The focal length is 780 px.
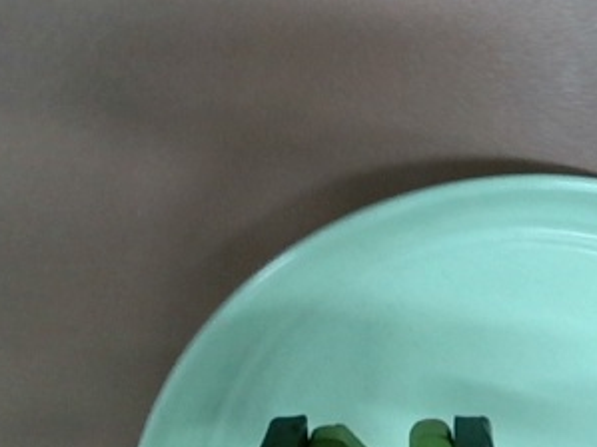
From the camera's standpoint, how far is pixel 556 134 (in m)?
0.19

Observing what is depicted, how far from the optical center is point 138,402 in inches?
8.86

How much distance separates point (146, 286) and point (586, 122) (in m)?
0.12

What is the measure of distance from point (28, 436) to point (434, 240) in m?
0.13

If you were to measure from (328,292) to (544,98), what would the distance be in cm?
7.4

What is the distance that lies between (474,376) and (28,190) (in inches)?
5.01

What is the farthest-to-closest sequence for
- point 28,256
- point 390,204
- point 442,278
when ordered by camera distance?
point 28,256, point 442,278, point 390,204

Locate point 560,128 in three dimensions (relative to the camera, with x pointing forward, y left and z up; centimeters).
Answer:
(19.0, -6.7, 2.4)

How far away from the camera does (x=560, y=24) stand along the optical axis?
7.27 inches

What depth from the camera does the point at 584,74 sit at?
186 mm

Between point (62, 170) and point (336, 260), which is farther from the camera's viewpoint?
point (62, 170)

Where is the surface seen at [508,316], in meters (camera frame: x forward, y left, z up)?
(0.199, -0.055, -0.024)

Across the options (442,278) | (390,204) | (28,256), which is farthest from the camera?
(28,256)

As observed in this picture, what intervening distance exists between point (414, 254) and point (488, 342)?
0.03 metres

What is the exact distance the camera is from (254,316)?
196 mm

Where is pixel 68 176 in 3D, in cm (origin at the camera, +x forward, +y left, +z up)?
(21.4, 5.9, 1.3)

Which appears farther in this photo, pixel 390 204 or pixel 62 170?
pixel 62 170

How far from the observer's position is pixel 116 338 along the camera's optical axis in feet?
0.73

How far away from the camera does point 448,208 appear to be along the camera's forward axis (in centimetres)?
18.3

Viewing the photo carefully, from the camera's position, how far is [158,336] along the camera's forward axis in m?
0.22

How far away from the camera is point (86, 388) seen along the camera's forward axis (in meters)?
0.23

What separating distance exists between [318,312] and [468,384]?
1.76 inches
